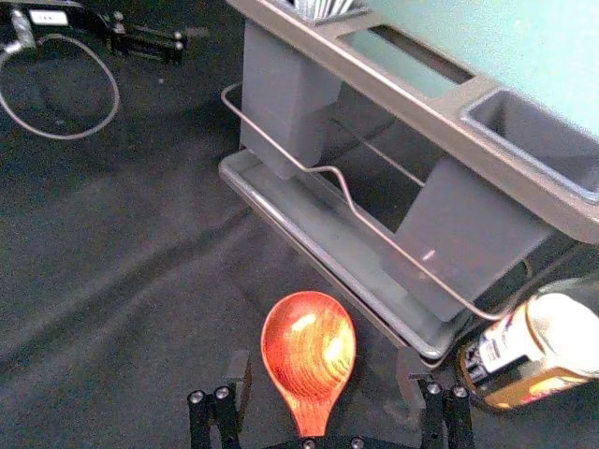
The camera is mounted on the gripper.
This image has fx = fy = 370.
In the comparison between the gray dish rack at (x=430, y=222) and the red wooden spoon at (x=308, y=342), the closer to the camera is the gray dish rack.
